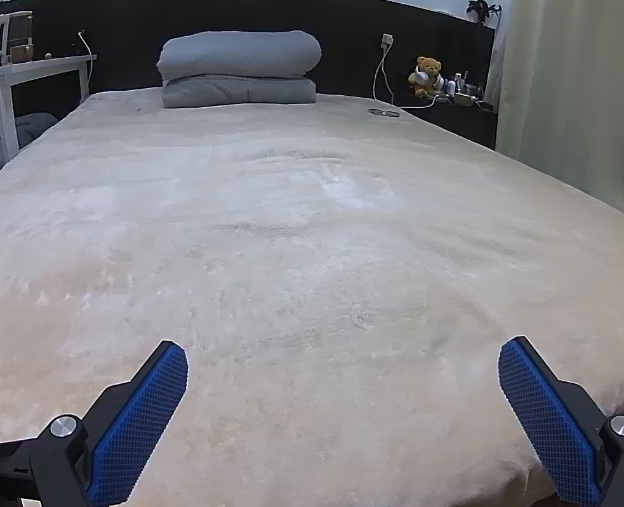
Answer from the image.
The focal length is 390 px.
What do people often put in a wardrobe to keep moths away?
cedar or lavender
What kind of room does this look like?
a bedroom
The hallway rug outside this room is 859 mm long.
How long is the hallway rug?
The hallway rug is 859 mm long.
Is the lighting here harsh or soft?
The lighting is soft and fairly even, without harsh shadows.
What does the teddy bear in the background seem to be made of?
It seems to be made of soft, fuzzy plush fabric.
How far is the cream plush blanket at (x=280, y=259) from me, looking through this camera? Answer in cm. A rough figure will do.
45 cm
